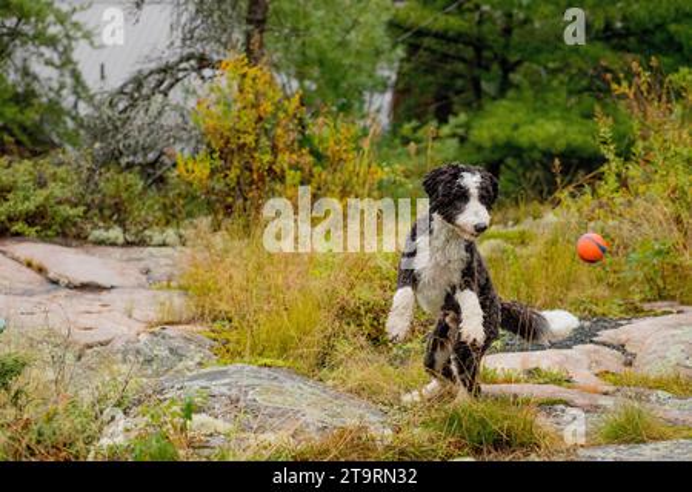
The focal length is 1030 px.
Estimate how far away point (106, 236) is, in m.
9.531
